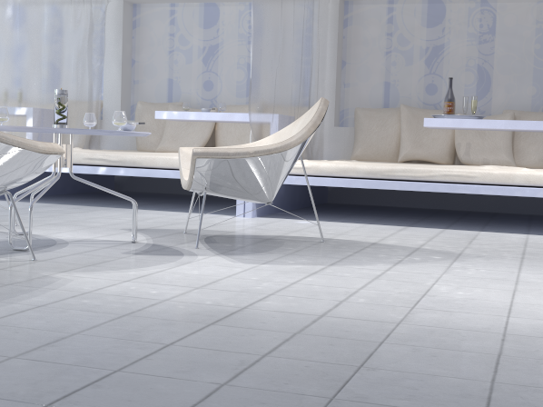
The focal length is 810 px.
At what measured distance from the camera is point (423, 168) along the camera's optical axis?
5.16m

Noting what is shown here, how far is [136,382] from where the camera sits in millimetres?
1644

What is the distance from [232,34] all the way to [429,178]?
11.2 feet

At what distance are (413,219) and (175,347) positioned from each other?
13.7 feet

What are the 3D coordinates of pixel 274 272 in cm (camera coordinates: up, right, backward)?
(-27, 1, -316)

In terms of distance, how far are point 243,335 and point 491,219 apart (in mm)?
4455

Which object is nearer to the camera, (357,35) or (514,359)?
(514,359)

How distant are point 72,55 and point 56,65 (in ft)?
0.79

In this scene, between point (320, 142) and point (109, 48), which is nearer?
point (320, 142)

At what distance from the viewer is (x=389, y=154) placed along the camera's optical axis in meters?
7.07

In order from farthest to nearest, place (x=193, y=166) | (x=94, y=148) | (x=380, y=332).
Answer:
(x=94, y=148) > (x=193, y=166) > (x=380, y=332)

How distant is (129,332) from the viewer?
208cm

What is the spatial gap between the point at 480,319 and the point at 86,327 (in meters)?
1.13

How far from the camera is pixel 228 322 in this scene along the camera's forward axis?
222cm

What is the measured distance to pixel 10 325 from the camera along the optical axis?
6.95 ft

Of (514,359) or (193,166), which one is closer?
(514,359)

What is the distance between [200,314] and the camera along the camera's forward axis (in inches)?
91.3

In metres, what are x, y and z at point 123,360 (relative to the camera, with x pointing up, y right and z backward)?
(-0.35, -0.33, -1.81)

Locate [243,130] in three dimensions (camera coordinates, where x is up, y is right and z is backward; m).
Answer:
(0.68, -0.25, -7.48)

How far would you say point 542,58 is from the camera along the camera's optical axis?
694 centimetres

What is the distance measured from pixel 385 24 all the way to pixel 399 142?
1156 mm

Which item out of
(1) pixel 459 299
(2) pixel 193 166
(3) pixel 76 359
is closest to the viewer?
(3) pixel 76 359

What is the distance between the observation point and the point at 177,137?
763cm
